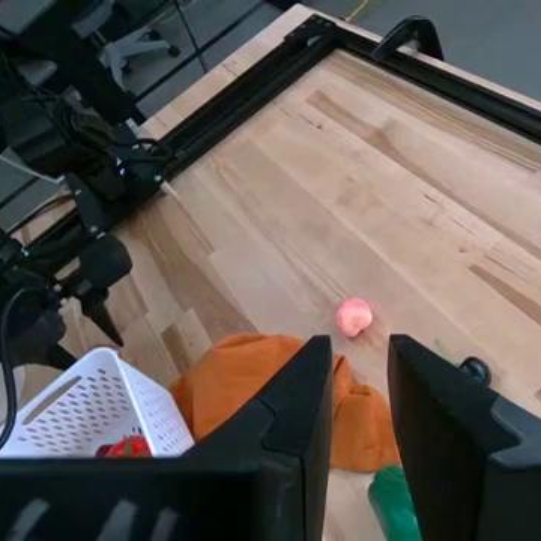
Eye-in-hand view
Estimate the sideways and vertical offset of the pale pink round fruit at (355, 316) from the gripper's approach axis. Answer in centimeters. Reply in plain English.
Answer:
The sideways and vertical offset from the gripper's axis to the pale pink round fruit at (355, 316) is 2.0 cm right and 12.6 cm down.
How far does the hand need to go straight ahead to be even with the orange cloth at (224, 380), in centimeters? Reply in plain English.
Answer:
The forward offset of the orange cloth at (224, 380) from the gripper's fingertips along the tool axis is 25.9 cm.
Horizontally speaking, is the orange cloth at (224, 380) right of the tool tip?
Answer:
no
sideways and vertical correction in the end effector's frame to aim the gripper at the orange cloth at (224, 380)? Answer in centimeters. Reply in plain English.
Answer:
The alignment correction needed for the orange cloth at (224, 380) in gripper coordinates is 9.1 cm left and 17.8 cm down.
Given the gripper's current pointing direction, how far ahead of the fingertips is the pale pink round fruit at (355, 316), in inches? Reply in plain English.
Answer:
Along the tool axis, the pale pink round fruit at (355, 316) sits beyond the tool tip by 11.0 in.
